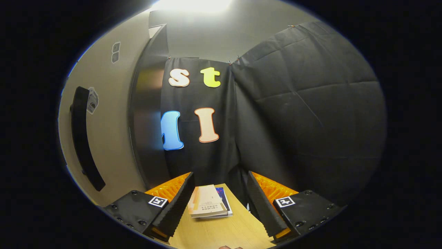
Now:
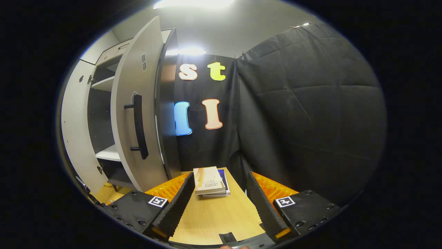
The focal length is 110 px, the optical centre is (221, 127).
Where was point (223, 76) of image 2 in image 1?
[218, 83]
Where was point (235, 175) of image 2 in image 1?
[236, 191]
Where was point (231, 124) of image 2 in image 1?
[229, 136]
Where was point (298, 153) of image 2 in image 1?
[309, 164]
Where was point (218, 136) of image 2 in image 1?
[213, 149]
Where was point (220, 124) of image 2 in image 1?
[216, 136]
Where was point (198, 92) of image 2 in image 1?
[190, 100]
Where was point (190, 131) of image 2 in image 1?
[181, 145]
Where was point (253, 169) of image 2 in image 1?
hidden
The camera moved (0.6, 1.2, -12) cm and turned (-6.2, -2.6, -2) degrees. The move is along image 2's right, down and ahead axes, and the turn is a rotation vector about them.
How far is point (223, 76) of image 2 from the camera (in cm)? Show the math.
Same point in image 1: (218, 83)
Lens distortion: too large to triangulate
Depth ≈ 109.3 cm
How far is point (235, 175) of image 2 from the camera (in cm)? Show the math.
Same point in image 1: (236, 191)
Lens distortion: too large to triangulate
Depth ≈ 114.2 cm
